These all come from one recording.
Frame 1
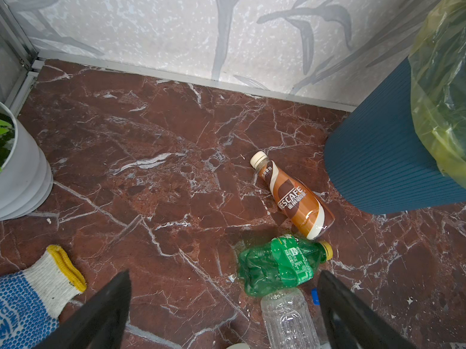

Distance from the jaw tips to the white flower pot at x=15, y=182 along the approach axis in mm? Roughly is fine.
133 millimeters along the approach axis.

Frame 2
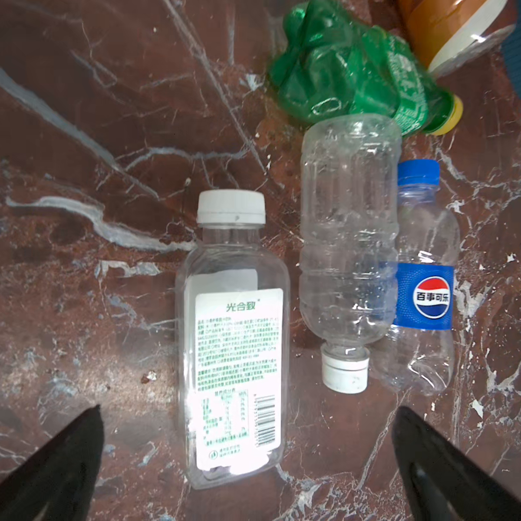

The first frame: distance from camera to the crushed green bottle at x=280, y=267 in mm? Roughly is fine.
Estimated at 300 millimeters.

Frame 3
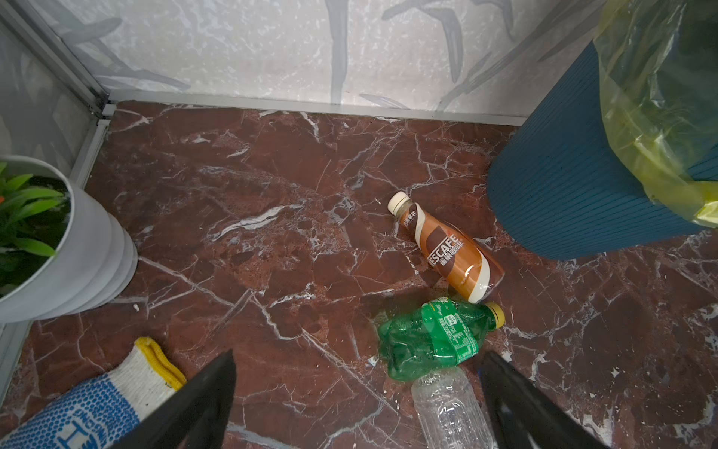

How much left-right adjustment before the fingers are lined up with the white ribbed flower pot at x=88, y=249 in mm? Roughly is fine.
Should be 234 millimeters to the left.

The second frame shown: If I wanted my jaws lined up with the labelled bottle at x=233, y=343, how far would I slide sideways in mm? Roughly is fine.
Close to 6 millimeters to the left.

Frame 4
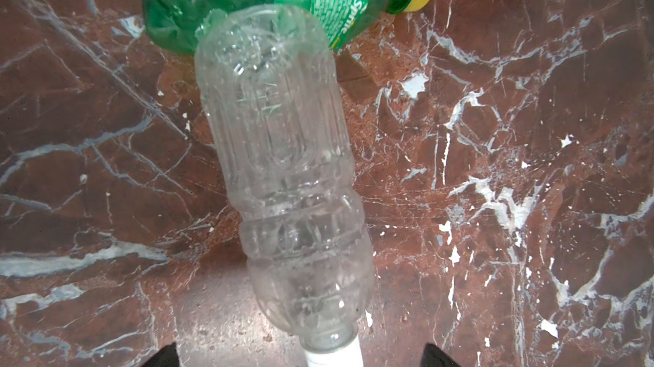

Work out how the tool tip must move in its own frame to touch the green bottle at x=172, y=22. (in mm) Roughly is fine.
Approximately 51 millimeters to the left, 110 millimeters up and 65 millimeters forward.

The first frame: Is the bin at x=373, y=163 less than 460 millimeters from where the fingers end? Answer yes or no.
Yes.

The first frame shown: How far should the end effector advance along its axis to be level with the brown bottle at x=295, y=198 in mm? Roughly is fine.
Close to 212 millimeters.

